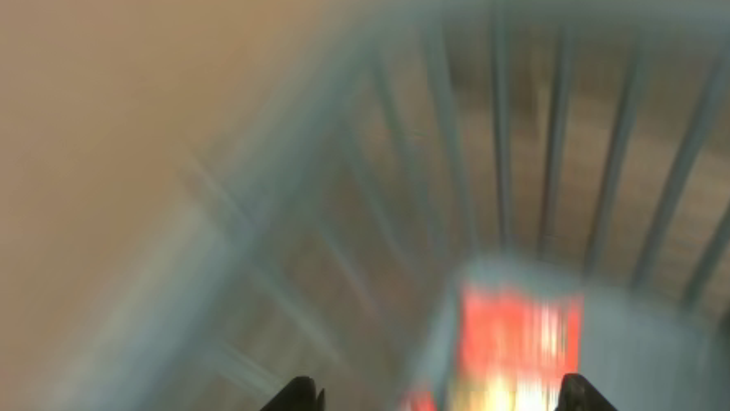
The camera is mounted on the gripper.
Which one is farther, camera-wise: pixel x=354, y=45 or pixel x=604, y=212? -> Pixel x=604, y=212 is farther.
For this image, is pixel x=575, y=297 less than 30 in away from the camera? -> Yes
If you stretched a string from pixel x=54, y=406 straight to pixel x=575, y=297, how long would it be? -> It comes to 13.4 in.
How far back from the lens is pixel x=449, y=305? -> Around 16.3 in.
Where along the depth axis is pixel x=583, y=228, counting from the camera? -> It's roughly 13.9 in from the lens.
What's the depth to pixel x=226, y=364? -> Its depth is about 8.8 in.
